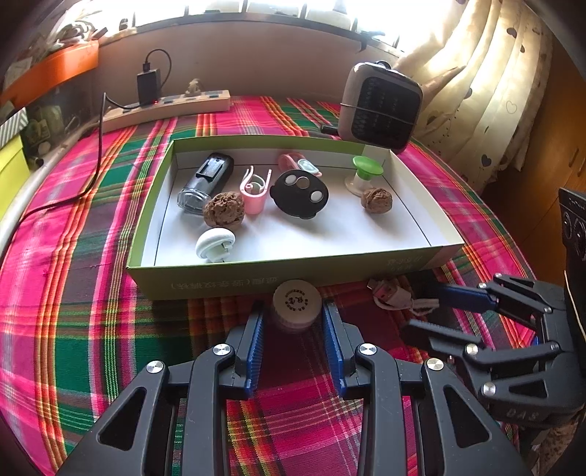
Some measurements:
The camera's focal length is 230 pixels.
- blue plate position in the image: not in view
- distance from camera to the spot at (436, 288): 14.4 cm
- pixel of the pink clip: (253, 190)
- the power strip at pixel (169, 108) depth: 28.6 cm
